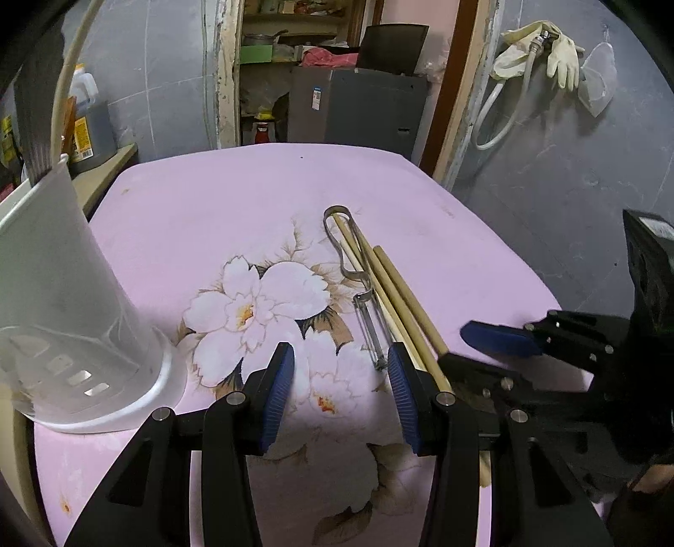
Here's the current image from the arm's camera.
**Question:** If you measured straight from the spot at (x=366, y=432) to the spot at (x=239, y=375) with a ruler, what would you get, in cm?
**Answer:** The distance is about 7.6 centimetres.

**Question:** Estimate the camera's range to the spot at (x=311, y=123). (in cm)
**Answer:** Roughly 97.4 centimetres from the viewpoint.

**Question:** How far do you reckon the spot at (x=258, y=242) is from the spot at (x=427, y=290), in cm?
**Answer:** Close to 13.9 centimetres.

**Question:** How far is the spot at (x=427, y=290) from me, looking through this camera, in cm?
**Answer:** Somewhere near 19.1 centimetres.

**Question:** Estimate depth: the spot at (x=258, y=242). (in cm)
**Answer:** 20.0 centimetres, roughly.

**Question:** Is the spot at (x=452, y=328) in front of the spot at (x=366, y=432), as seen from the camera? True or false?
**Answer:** false

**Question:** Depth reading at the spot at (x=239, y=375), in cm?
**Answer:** It's roughly 13.0 centimetres from the lens.

